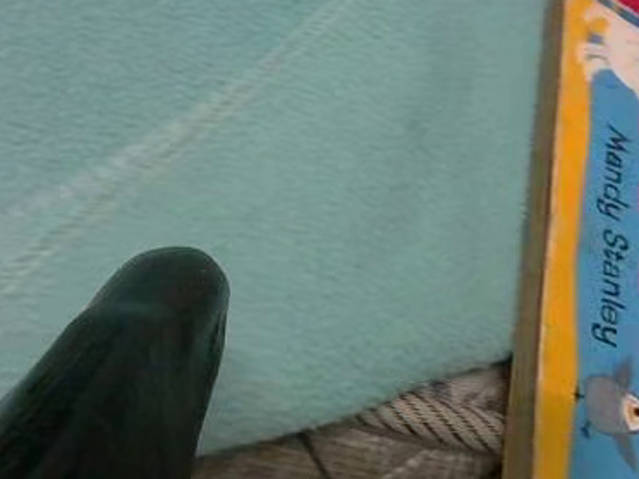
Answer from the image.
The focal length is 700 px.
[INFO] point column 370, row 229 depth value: 15.8 cm
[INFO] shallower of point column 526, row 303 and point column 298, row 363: point column 298, row 363
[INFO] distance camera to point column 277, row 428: 13.9 cm
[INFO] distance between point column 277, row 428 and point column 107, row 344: 7.1 cm
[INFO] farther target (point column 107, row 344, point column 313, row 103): point column 313, row 103
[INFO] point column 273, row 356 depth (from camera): 14.1 cm
